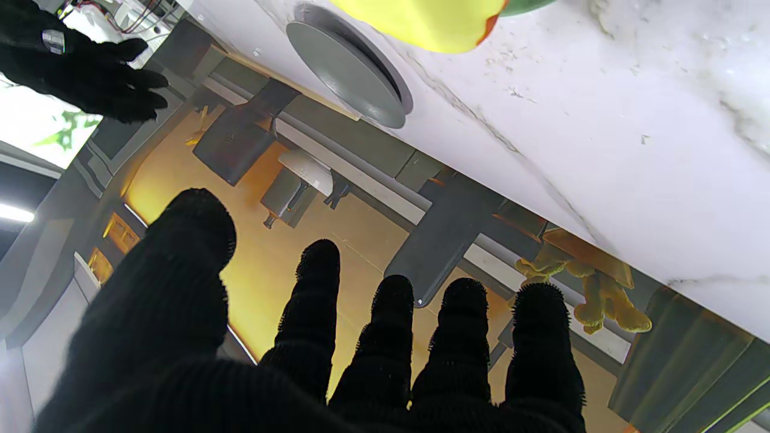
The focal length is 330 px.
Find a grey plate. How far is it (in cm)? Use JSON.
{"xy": [343, 68], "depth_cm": 39.9}
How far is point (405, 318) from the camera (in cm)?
13.6
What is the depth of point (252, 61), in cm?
81.8
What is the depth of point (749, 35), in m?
0.12
